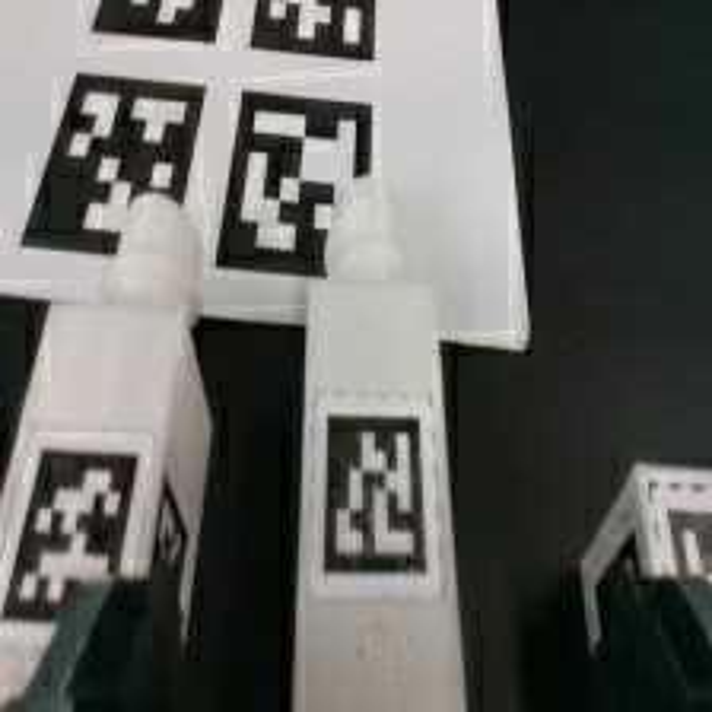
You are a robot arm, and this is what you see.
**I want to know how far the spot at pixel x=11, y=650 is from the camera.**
About 3.6 inches from the camera.

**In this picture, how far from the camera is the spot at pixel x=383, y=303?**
The camera is 4.6 inches from the spot at pixel x=383, y=303.

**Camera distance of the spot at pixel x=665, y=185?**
Around 6.9 inches.

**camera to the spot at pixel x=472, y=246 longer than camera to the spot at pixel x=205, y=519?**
yes

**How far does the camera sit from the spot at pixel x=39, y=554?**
3.8 inches, roughly.

